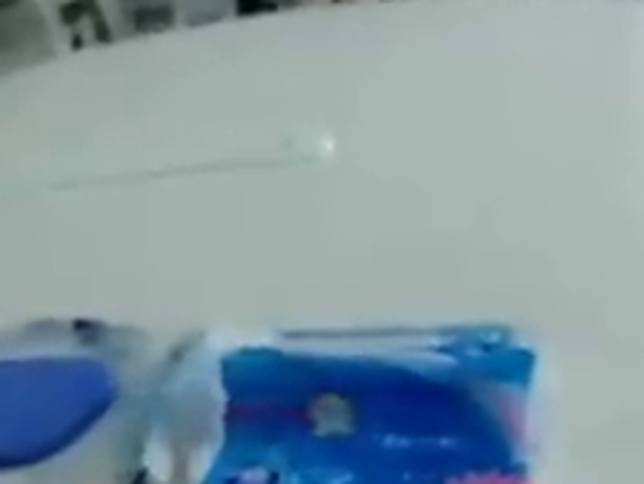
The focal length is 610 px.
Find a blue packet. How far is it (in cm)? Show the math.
Location: (356, 431)
Opposite edges: (221, 431), (528, 431)
Span in pixels = 528 − 221 = 307 px
True span ≈ 12.4 cm
Distance = focal length × true span / span in pixels = 610 × 12.4 / 307 = 24.6 cm
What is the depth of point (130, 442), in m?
0.260
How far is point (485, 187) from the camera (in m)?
0.383
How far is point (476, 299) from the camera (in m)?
0.302
